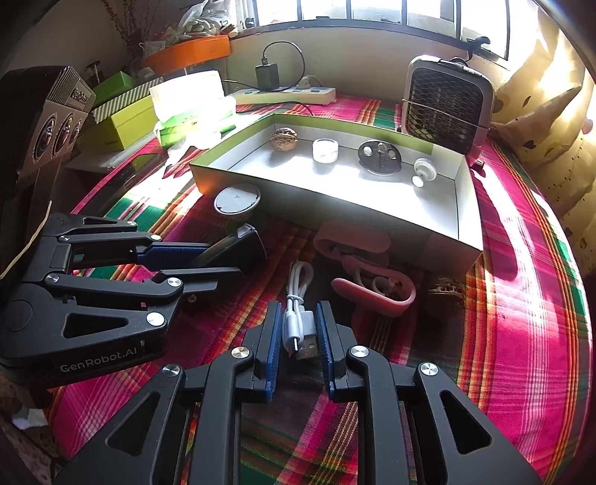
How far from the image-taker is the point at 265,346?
0.270 feet

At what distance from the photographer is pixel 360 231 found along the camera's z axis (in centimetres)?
13.5

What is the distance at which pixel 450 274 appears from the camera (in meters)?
0.126

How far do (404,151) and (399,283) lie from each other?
16.9 cm

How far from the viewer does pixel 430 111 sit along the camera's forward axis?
0.204 m

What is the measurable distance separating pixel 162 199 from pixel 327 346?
0.753 ft

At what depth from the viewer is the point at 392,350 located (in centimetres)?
11.0

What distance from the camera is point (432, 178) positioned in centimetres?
19.2

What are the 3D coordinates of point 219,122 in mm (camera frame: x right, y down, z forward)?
(-119, -200, 304)

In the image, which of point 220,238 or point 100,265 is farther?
point 220,238

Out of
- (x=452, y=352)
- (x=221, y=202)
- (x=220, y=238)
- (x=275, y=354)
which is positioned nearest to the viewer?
(x=275, y=354)

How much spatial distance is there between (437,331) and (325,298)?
7.4 cm

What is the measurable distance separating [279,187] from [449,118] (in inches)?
8.83

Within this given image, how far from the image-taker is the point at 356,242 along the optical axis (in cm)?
13.1

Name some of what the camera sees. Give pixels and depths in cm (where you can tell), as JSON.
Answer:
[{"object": "open cardboard box", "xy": [462, 209], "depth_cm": 16.1}, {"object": "small heater", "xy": [447, 105], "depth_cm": 18.2}, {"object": "coiled white USB cable", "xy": [298, 317]}, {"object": "power strip", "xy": [287, 95], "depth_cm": 40.2}]

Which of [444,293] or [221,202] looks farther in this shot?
[221,202]

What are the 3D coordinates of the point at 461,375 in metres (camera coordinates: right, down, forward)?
(0.096, 0.072, 0.092)

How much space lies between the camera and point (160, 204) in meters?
0.213
